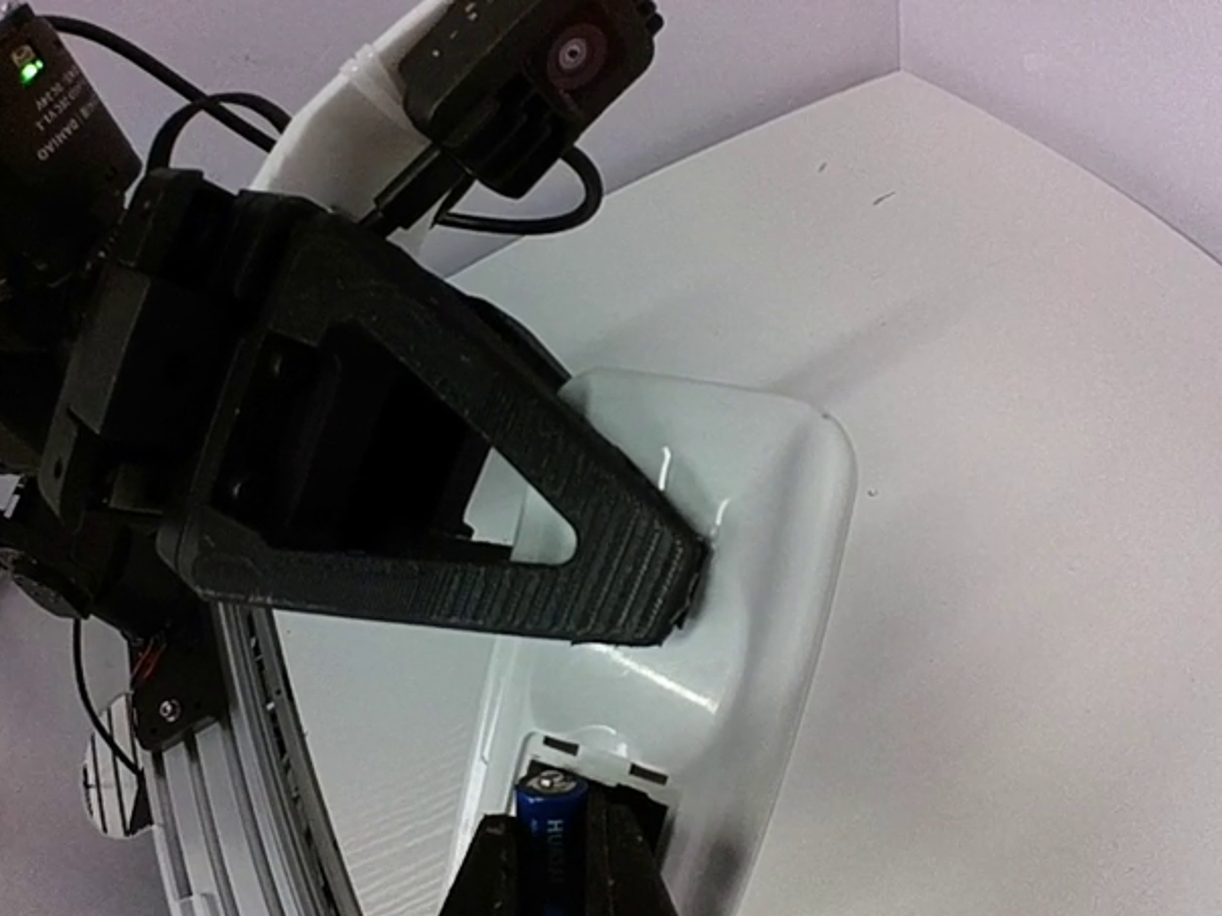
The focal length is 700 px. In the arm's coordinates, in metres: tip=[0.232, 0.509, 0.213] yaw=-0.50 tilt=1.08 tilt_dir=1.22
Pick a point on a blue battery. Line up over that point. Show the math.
Blue battery: pixel (554, 795)
Going straight down, the gripper lands at: (554, 843)
Error right in the image: about 0.004 m
Error up in the image: about 0.006 m
Image right, in the arm's axes = (cos(yaw), sin(yaw)) = (cos(-0.50), sin(-0.50)) = (0.878, -0.479)
Image up, in the arm's axes = (-sin(yaw), cos(yaw)) = (0.479, 0.878)
Move = error right * image right + error up * image up = 0.004 * (0.878, -0.479) + 0.006 * (0.479, 0.878) = (0.006, 0.003) m
Goal = tip + move = (0.232, 0.509) + (0.006, 0.003) = (0.238, 0.512) m
Length of the move = sqrt(0.006^2 + 0.003^2) = 0.007 m
Lined up already (within 0.02 m)? 0.007 < 0.02, so yes
